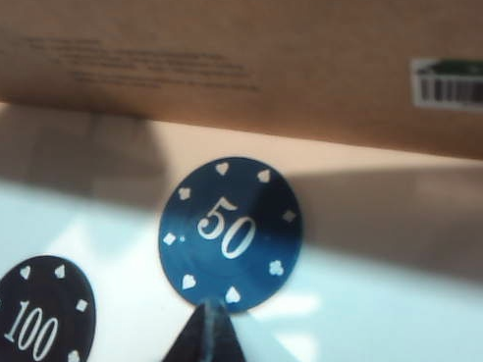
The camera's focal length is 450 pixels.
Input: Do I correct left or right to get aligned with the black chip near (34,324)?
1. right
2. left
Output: 2.
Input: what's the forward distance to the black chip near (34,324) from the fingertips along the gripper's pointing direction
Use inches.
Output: 0.5 inches
